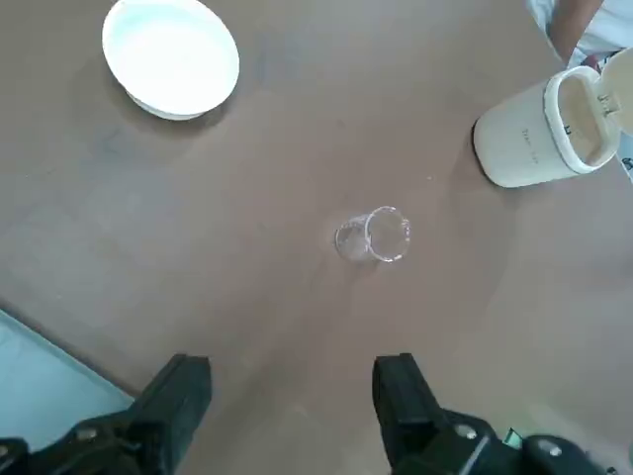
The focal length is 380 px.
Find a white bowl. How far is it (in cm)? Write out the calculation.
Position in the image: (170, 51)
Endpoints: (106, 60), (238, 60)
Size in the image = 238 - 106 = 132 px
True size: about 11.8 cm
Distance = focal length * true size / size in the image = 380 * 11.8 / 132 = 34.0 cm
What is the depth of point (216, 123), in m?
0.408
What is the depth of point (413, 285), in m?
0.504
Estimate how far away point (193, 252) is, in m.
0.385
